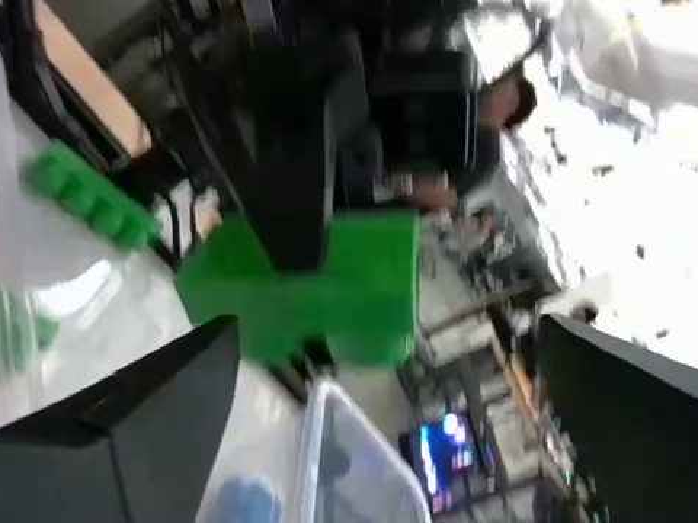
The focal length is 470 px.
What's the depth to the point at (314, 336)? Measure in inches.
About 5.1 in.
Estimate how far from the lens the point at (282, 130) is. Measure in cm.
It's roughly 14.2 cm from the lens.
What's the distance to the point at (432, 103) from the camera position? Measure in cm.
It's about 19.5 cm away.
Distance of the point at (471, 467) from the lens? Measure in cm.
I'd estimate 292.8 cm.
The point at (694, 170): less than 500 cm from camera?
yes
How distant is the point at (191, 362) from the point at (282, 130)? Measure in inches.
~3.4 in
